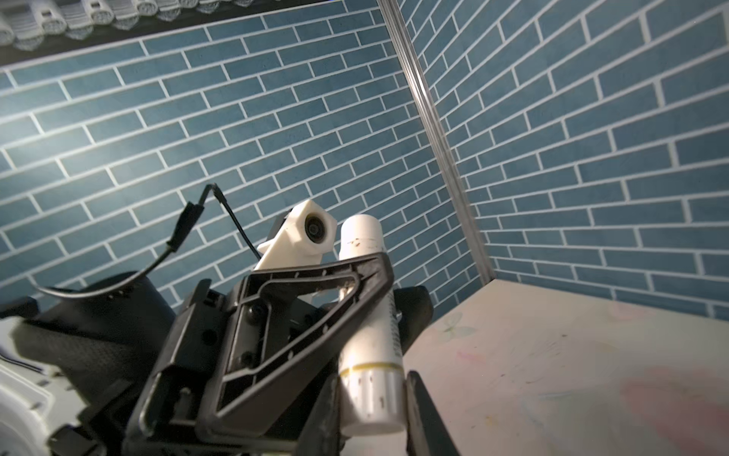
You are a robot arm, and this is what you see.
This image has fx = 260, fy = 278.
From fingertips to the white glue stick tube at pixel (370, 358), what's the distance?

1.1 cm

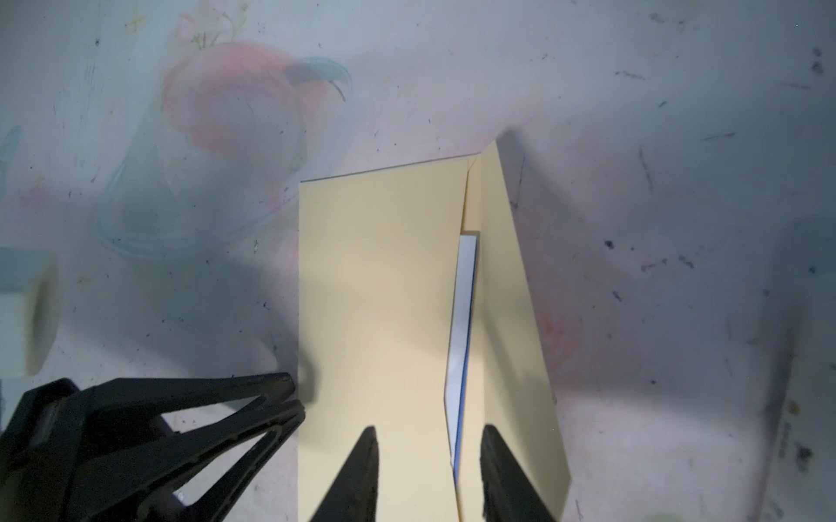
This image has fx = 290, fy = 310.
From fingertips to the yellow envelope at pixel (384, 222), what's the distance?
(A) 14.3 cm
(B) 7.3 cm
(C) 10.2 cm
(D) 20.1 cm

(C)

